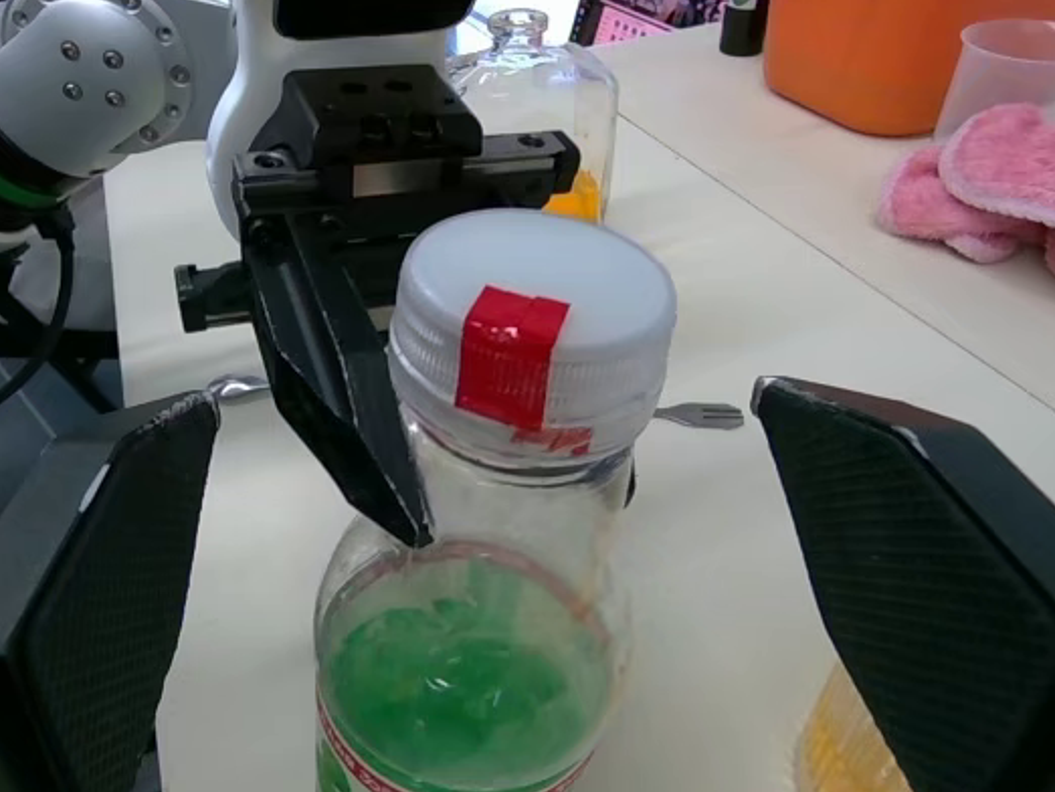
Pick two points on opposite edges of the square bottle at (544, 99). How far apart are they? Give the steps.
Actual size ≈ 9.2 cm
Opposite edges: (491, 36), (609, 177)
Size in pixels = √((609 - 491)² + (177 - 36)²) = 184 px
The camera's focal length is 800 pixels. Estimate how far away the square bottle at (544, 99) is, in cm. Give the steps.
Distance from the camera = focal length · actual size / size in pixels = 800 · 9.2 / 184 = 40.0 cm
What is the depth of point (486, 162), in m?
0.181
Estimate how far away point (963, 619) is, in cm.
6.5
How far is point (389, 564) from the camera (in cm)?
12.9
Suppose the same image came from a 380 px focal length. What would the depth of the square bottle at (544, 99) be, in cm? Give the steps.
Distance from the camera = focal length · actual size / size in pixels = 380 · 9.2 / 184 = 19.0 cm
